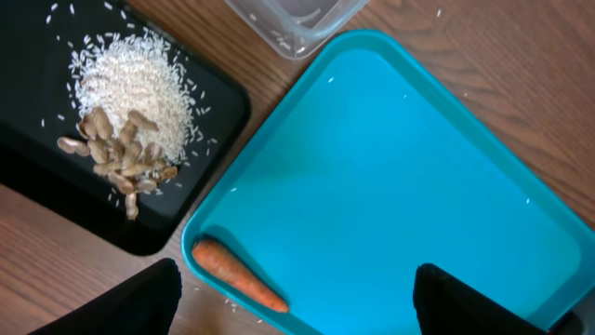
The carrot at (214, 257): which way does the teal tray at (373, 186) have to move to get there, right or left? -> Left
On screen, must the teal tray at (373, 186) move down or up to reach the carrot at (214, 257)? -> Down
